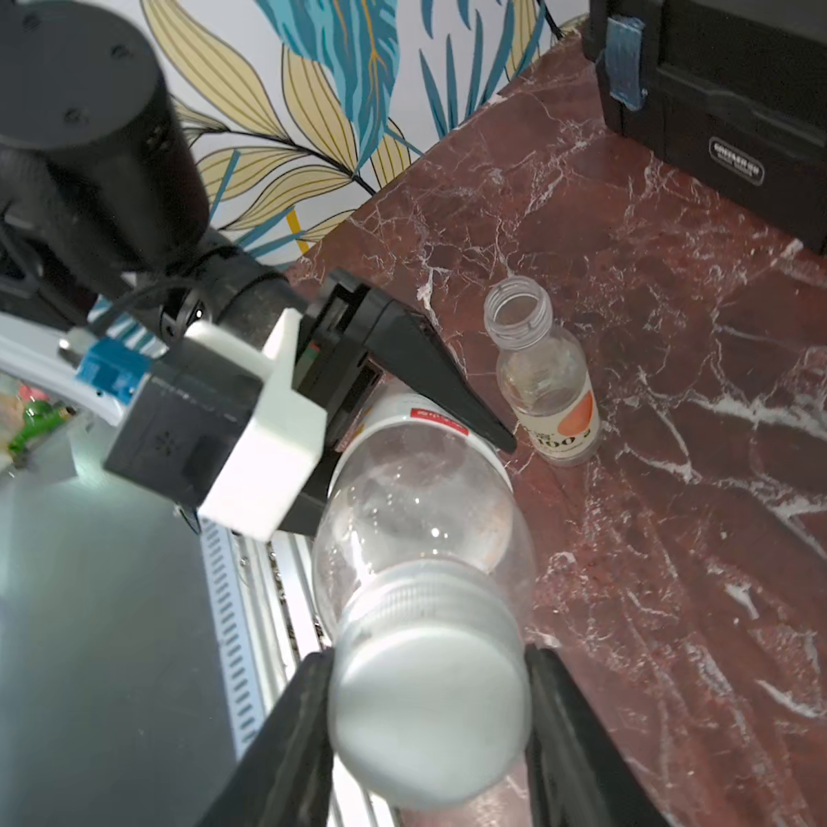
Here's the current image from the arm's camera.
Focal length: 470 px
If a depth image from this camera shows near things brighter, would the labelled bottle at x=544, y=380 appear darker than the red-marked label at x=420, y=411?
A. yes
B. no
A
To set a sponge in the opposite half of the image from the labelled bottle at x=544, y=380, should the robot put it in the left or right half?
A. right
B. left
B
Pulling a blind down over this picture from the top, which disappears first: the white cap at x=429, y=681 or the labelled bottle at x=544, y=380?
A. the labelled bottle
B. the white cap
A
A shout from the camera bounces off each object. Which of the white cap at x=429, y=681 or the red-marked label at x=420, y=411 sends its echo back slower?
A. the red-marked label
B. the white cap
A
